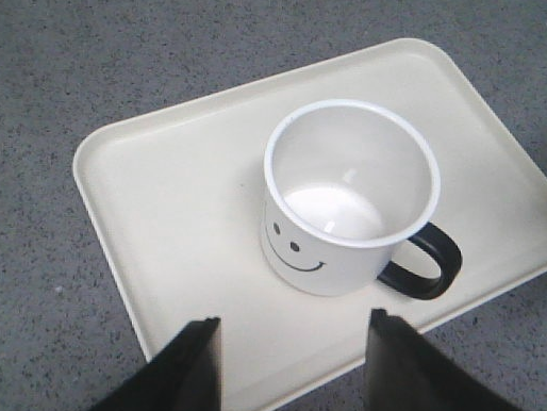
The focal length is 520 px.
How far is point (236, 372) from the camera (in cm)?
30.4
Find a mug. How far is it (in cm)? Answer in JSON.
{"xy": [353, 176], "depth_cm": 33.4}
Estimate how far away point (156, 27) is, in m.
0.423
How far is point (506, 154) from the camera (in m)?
0.401
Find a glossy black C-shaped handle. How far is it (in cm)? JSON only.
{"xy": [432, 240], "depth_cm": 27.3}
